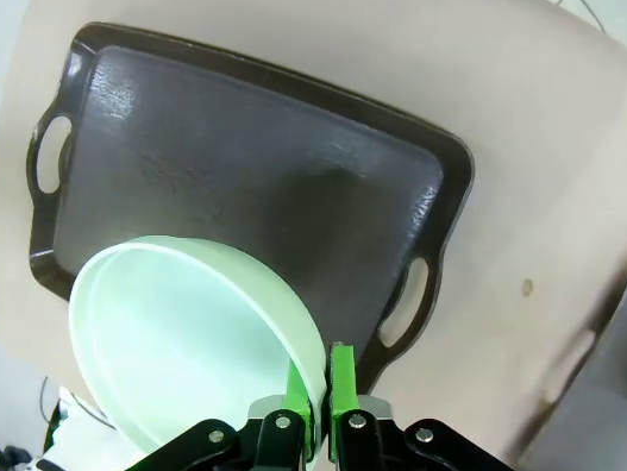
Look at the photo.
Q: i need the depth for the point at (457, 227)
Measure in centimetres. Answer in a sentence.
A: The camera sees the point at (457, 227) at a depth of 35.2 cm.
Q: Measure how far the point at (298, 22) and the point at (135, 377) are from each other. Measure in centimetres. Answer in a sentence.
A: From the point at (298, 22) to the point at (135, 377) it is 30.5 cm.
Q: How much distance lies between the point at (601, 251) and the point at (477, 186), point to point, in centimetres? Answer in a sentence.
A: The point at (601, 251) and the point at (477, 186) sit about 13.4 cm from each other.
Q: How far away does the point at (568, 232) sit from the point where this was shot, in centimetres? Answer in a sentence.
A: Relative to the camera, the point at (568, 232) sits at a depth of 33.3 cm.
